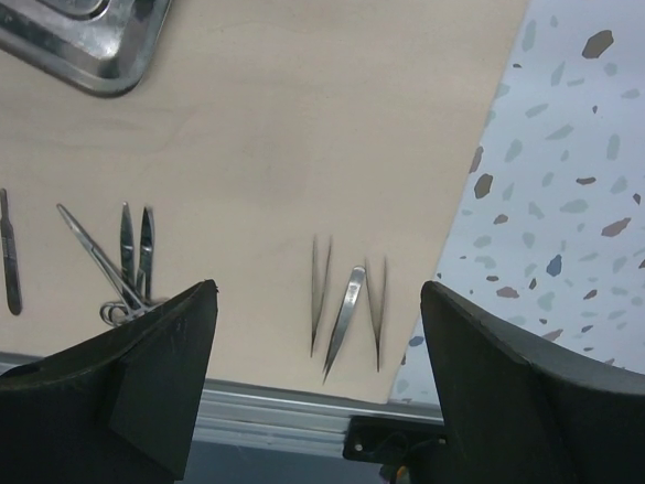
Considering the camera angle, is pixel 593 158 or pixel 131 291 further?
pixel 131 291

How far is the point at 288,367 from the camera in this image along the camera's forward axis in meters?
0.428

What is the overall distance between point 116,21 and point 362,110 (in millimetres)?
164

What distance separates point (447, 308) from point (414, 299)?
265 millimetres

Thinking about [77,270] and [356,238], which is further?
[77,270]

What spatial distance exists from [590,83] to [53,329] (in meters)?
0.491

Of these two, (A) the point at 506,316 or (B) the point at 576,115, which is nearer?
(B) the point at 576,115

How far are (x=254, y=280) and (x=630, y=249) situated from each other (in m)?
0.310

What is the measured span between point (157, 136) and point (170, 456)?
25.1 centimetres

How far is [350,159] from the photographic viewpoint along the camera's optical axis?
311 millimetres

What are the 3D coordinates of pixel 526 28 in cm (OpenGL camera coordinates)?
(12.6, 13.2, -26.4)

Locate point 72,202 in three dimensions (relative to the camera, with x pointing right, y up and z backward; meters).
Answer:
(-0.196, 0.031, -0.337)

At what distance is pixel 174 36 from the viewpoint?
270 mm

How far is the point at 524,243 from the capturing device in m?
0.348

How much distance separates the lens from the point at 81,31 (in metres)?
0.268

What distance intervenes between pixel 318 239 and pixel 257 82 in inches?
5.03

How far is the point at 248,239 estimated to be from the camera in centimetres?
35.0

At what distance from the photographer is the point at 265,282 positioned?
0.373 metres

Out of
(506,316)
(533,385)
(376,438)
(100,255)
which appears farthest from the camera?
(376,438)

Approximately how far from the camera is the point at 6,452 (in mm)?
55

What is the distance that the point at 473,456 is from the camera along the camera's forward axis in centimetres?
9.8

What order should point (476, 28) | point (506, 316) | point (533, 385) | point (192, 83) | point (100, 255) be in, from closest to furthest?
point (533, 385)
point (476, 28)
point (192, 83)
point (100, 255)
point (506, 316)

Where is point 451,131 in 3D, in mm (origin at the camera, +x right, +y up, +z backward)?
(89, 76, -298)
